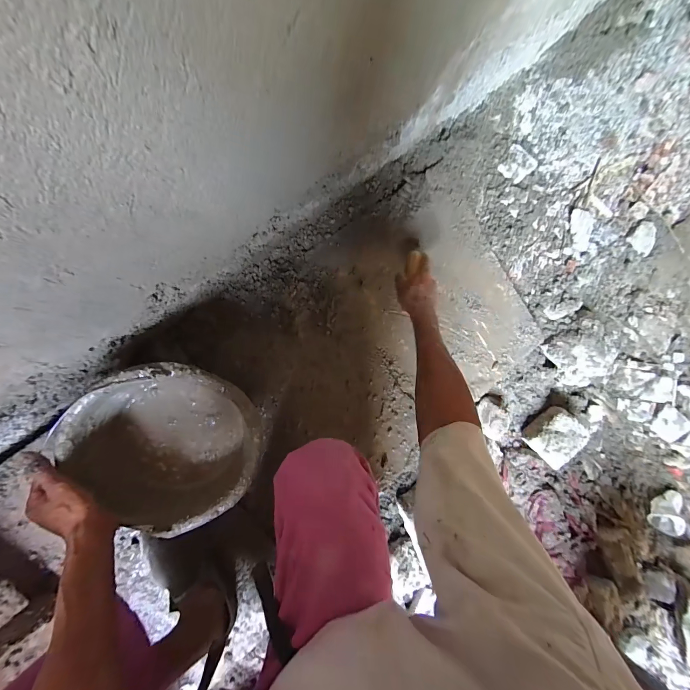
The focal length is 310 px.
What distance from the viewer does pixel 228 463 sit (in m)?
0.55

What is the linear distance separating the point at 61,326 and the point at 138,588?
55.8cm

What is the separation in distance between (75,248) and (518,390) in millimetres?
903

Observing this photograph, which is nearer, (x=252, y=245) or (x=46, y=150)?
(x=46, y=150)

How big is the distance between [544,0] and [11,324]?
2.804 ft

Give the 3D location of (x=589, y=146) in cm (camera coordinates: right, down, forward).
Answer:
(69.7, -56.6, 89.6)

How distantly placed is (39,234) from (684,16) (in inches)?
64.51

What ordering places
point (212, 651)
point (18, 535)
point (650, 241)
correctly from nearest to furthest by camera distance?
1. point (212, 651)
2. point (18, 535)
3. point (650, 241)

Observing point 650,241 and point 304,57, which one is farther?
point 650,241

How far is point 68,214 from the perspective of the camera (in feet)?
0.79

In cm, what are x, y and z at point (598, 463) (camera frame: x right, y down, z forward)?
(67.1, 31.5, 83.3)

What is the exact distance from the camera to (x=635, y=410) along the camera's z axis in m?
0.84

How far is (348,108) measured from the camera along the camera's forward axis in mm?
384

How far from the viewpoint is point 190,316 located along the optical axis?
0.61m

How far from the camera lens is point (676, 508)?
816 millimetres

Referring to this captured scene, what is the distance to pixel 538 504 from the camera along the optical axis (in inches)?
30.72

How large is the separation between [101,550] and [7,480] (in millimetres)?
344

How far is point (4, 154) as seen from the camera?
180mm

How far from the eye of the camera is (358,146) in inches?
19.03

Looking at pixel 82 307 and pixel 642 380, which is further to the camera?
pixel 642 380

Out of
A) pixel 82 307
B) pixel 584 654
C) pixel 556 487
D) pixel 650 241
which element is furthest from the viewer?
pixel 650 241

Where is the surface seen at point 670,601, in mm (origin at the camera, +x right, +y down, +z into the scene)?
(790, 623, 762)

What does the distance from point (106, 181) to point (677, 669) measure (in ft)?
4.73
